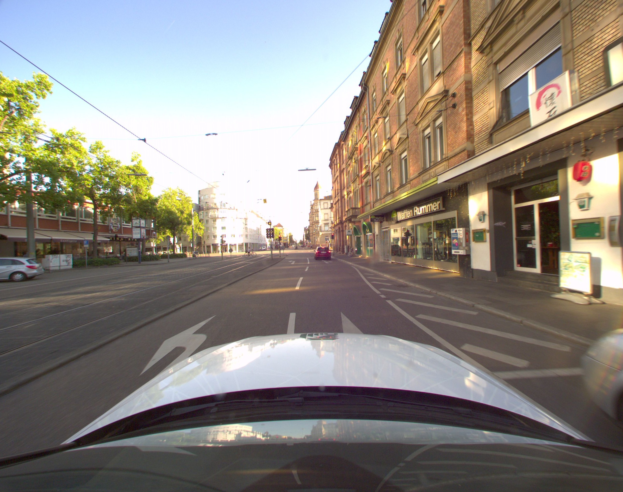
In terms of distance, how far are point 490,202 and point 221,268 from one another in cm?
1600

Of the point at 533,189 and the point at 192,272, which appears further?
the point at 192,272

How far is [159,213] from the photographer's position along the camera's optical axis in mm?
39955

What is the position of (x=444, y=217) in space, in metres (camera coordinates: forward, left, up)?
(10.42, -5.76, 1.19)

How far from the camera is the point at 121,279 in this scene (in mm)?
13035

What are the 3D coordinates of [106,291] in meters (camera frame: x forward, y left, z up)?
(8.66, 7.78, -1.72)

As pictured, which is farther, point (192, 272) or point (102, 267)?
point (102, 267)

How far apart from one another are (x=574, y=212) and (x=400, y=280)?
5.34m

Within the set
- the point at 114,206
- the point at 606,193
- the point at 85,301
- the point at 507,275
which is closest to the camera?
the point at 606,193

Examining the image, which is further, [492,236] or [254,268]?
[254,268]

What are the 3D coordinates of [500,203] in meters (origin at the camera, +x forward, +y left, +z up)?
(7.93, -6.28, 1.37)

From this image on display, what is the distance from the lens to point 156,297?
23.8 feet

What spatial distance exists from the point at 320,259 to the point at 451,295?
65.7 feet

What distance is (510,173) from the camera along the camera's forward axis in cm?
724

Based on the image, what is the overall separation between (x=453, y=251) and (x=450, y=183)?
268 centimetres

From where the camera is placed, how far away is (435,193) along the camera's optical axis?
10.7 metres

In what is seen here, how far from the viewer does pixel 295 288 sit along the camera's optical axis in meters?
8.43

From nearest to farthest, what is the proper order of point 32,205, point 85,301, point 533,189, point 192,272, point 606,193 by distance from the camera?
point 606,193
point 85,301
point 533,189
point 192,272
point 32,205

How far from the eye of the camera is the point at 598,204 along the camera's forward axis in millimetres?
5173

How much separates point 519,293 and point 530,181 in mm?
3634

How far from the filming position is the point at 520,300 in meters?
5.59

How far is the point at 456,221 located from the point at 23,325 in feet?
42.8

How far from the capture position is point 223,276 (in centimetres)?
1201
